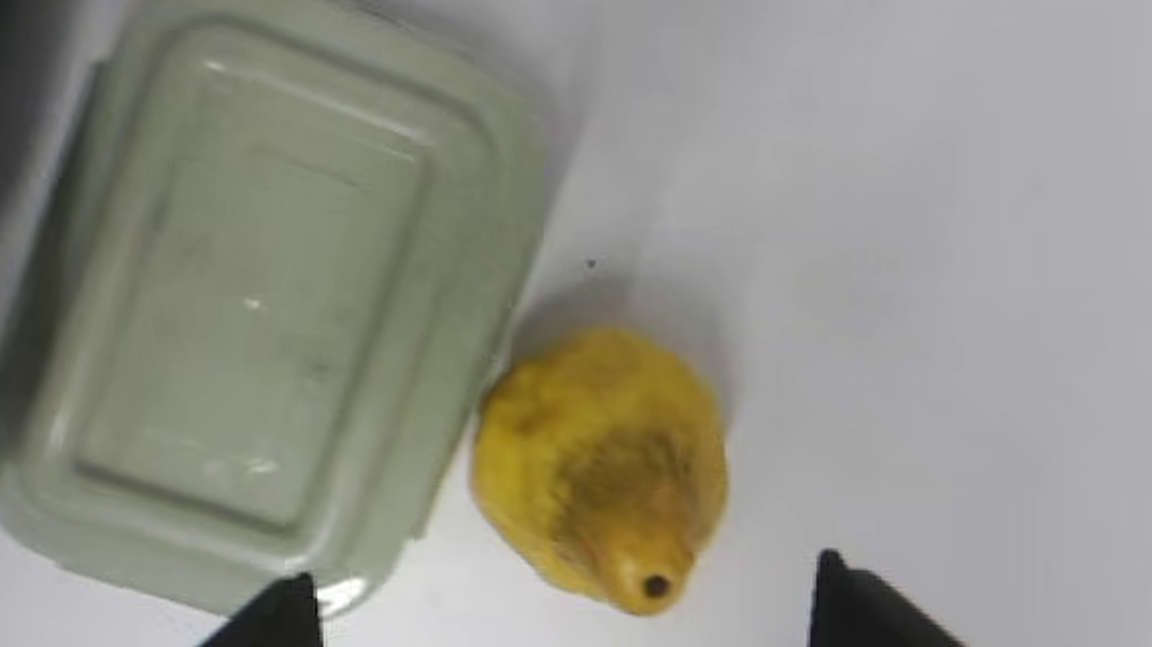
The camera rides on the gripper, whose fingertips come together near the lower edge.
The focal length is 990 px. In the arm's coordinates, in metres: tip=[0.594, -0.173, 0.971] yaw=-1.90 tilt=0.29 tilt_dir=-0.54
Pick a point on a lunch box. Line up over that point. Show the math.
Lunch box: at (263, 288)
Going straight down, the gripper lands at: (529, 466)
Error right in the picture ≈ -0.060 m
Error up in the picture ≈ 0.044 m
Picture right, in the arm's axes = (cos(yaw), sin(yaw)) = (cos(-1.90), sin(-1.90)) = (-0.323, -0.946)
Picture up, in the arm's axes = (-sin(yaw), cos(yaw)) = (0.946, -0.323)
Move = error right × picture right + error up × picture up = -0.060 × (-0.323, -0.946) + 0.044 × (0.946, -0.323) = (0.061, 0.043) m
New position = tip + move = (0.594, -0.173) + (0.061, 0.043) = (0.655, -0.130) m
Length of the move = √(0.061² + 0.043²) = 0.075 m
Lined up to begin with (within 0.02 m)? 0.075 ≥ 0.02, so no
